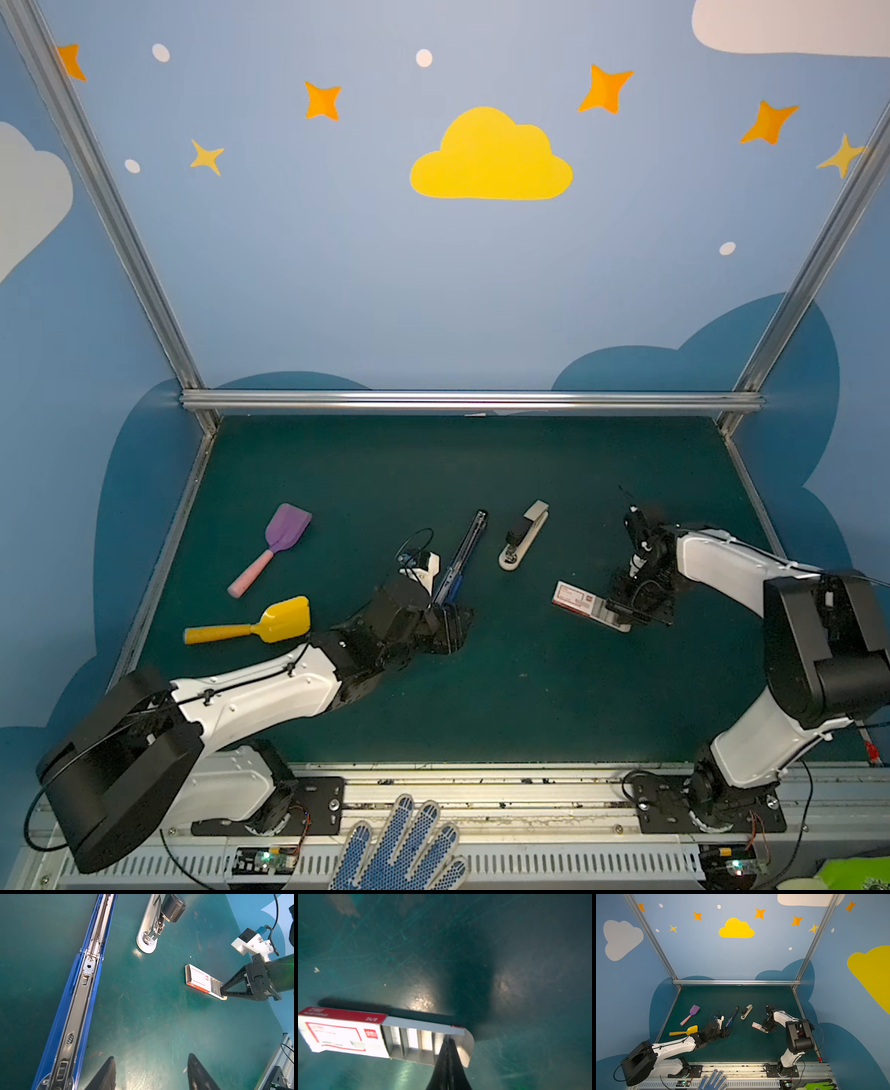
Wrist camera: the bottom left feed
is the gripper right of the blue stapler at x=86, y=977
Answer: Yep.
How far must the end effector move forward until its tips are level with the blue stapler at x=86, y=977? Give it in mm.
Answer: 66
